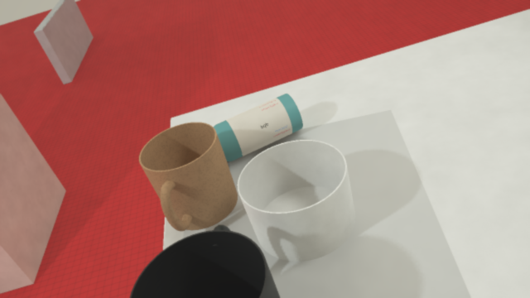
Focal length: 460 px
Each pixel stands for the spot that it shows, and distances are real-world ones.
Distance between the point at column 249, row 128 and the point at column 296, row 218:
187 mm
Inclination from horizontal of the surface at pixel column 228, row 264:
90°
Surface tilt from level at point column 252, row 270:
90°
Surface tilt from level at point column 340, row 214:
89°
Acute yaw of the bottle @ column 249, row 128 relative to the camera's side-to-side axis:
23°
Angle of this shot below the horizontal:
34°
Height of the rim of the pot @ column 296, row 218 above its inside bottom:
60 mm
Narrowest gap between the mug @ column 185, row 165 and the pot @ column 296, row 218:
32 mm
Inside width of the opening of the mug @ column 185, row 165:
80 mm
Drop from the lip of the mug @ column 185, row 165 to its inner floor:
83 mm
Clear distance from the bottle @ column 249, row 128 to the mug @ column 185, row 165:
9 mm
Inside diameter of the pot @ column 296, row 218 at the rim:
100 mm
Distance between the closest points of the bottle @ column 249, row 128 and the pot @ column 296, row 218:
82 mm
